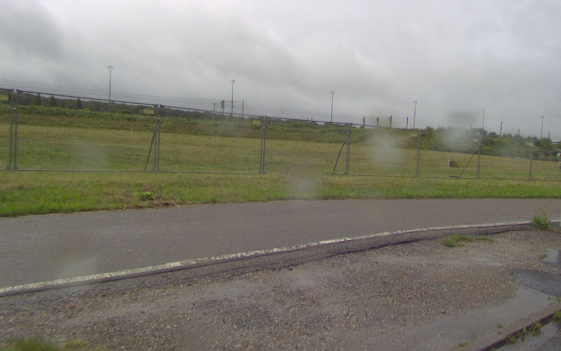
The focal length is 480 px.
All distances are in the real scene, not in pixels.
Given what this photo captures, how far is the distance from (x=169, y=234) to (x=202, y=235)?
42 cm

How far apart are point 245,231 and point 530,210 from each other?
7.38 m

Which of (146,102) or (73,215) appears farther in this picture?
(146,102)

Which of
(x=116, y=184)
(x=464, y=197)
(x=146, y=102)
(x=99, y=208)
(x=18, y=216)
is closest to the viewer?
(x=18, y=216)

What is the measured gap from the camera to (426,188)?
1325 cm

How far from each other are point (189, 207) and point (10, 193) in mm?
2869

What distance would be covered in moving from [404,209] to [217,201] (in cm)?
363

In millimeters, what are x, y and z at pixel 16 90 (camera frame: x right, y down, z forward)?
(-6118, -1901, 11634)

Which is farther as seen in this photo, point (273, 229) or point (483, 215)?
point (483, 215)

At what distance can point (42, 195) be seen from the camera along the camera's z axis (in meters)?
8.02

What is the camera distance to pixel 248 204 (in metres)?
8.66

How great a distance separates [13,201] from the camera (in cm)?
758

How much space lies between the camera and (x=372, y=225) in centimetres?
770

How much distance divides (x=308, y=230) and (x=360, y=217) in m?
1.61

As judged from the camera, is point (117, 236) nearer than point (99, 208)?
Yes

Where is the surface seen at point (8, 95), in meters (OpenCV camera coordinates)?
(-6.30, -1.79, 11.64)

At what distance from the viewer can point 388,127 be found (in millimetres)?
18199

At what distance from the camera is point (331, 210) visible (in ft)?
28.3

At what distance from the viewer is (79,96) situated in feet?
41.4

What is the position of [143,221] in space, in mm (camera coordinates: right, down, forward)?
(-1906, 615, 6934)

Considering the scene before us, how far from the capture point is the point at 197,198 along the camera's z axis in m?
8.73

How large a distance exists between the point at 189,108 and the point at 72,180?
536 centimetres

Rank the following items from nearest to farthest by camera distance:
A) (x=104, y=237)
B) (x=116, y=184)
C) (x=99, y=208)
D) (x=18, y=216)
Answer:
(x=104, y=237), (x=18, y=216), (x=99, y=208), (x=116, y=184)
